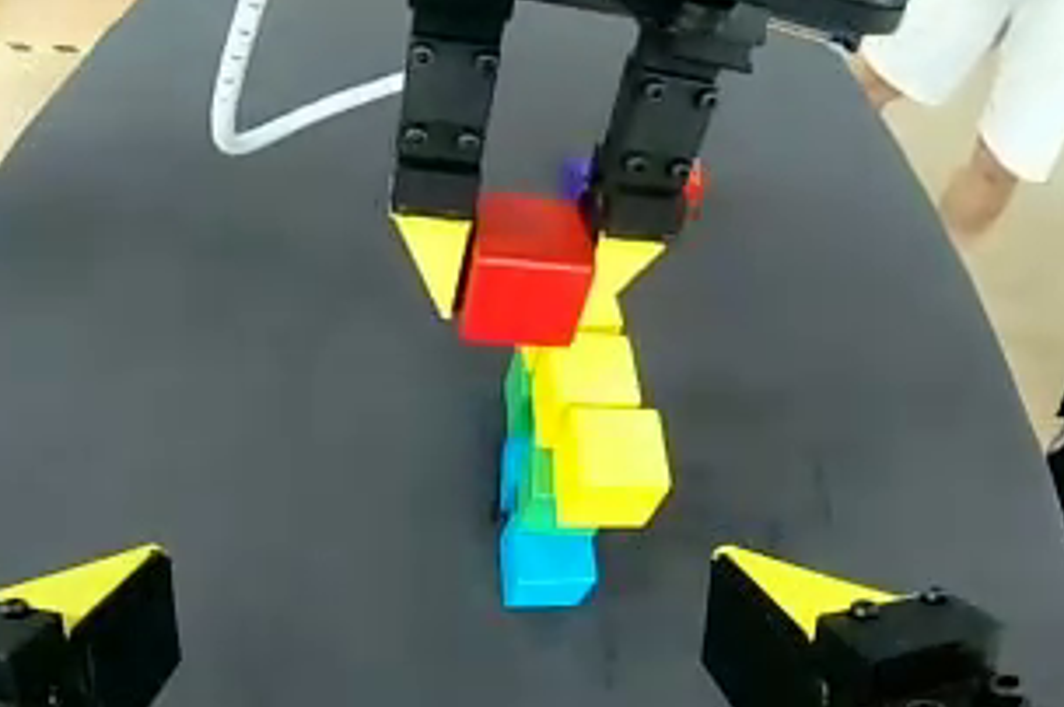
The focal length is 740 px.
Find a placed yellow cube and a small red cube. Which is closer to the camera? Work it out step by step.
Placed yellow cube: at (610, 463), depth ≈ 22.2 cm
Small red cube: at (526, 288), depth ≈ 19.0 cm
Depths: 19.0 < 22.2
Closer to the camera: small red cube
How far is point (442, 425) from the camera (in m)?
0.33
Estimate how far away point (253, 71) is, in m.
0.51
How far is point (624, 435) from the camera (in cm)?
23.0
